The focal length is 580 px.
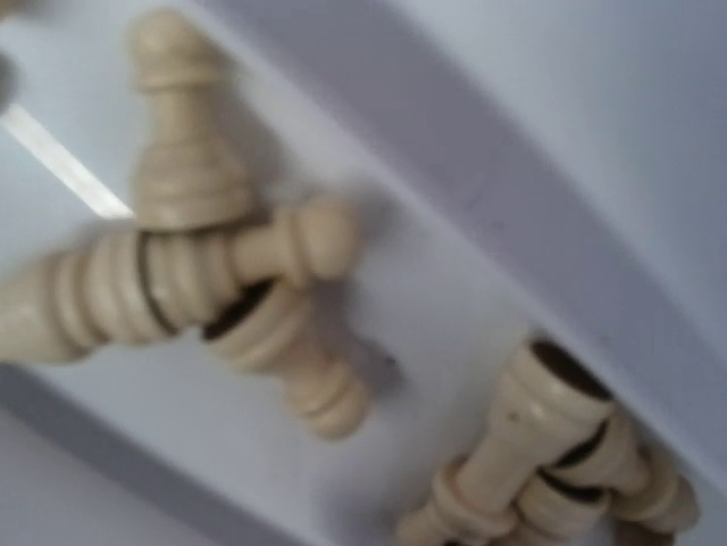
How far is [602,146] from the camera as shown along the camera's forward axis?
0.269 ft

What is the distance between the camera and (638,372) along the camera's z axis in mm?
93

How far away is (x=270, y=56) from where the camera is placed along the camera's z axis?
2.84 inches

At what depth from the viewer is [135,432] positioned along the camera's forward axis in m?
0.095

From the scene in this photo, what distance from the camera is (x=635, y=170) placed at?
8.4 centimetres

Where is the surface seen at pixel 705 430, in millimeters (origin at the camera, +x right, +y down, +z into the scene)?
(67, 30, 100)

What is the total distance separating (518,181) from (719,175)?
0.036m

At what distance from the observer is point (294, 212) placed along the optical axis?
7.6cm

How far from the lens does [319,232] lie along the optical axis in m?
0.076

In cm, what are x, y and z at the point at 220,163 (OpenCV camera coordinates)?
(-1.8, -1.4, 7.4)

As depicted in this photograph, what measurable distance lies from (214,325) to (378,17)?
4.7 cm

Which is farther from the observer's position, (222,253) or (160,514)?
(160,514)

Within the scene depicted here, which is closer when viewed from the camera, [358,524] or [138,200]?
[138,200]

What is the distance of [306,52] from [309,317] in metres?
0.036

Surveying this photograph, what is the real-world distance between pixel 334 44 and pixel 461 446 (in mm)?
69

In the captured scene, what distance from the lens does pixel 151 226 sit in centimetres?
7.2

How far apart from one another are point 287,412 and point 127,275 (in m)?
0.036

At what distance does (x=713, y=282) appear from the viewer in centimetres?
9.2

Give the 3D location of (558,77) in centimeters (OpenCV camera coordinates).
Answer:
(2.9, -2.8, 7.8)
